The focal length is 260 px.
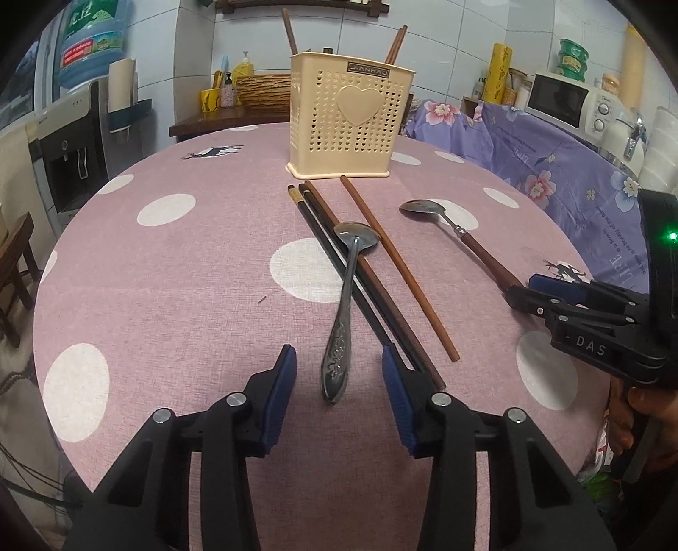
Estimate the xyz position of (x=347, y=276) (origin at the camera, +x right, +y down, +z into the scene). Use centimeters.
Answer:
(0.5, -0.6, 17.3)

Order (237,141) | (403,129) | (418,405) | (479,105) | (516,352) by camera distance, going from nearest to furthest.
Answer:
1. (418,405)
2. (516,352)
3. (237,141)
4. (403,129)
5. (479,105)

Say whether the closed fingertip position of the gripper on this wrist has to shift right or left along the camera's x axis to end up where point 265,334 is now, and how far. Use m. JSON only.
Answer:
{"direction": "left", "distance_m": 0.041}

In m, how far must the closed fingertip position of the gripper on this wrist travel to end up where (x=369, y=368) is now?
0.019

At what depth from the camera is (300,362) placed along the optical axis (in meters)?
0.130

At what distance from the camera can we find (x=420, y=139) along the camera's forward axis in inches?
29.30

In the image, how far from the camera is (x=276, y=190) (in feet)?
0.875

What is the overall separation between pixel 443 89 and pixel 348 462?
1.517 meters

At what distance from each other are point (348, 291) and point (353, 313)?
1.5cm

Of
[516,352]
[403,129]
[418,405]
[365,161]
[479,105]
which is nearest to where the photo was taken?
[418,405]

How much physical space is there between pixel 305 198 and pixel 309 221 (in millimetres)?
47

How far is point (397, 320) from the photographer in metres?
0.154

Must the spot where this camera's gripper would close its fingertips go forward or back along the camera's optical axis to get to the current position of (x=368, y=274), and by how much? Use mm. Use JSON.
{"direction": "forward", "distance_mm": 48}

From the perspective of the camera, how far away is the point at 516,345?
151 millimetres

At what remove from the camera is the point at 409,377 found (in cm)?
9.1

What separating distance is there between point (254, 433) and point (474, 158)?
1.012 metres

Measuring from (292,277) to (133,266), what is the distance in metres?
0.135

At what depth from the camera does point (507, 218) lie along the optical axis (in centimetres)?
30.8

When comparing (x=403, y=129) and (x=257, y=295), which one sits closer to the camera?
(x=257, y=295)

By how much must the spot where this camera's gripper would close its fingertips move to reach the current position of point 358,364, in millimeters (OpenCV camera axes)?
(10, 7, 3)

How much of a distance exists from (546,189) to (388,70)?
0.739 metres

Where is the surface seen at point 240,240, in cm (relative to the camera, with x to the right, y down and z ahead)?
(-7.9, -3.6, 19.7)

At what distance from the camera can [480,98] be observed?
933 millimetres

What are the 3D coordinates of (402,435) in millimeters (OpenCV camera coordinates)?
(21, 50, 74)

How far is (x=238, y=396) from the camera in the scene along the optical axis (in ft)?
0.244

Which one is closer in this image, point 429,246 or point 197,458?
point 197,458

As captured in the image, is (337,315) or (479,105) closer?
(337,315)
